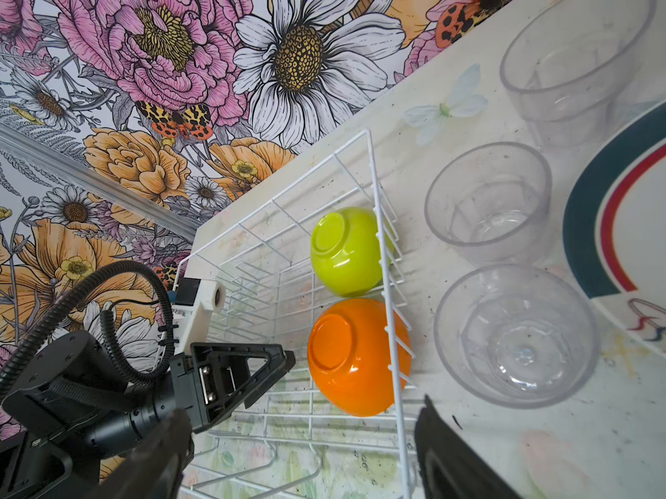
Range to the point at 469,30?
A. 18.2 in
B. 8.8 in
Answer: A
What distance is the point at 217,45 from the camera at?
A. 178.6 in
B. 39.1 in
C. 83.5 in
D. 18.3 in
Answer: D
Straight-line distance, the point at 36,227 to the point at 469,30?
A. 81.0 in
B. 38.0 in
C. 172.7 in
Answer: B
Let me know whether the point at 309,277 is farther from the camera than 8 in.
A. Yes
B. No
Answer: A
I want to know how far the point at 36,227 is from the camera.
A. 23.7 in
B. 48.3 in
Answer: A
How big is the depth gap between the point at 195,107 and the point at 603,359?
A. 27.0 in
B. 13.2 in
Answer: B
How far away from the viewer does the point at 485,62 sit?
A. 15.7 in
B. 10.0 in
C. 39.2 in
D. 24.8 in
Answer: A
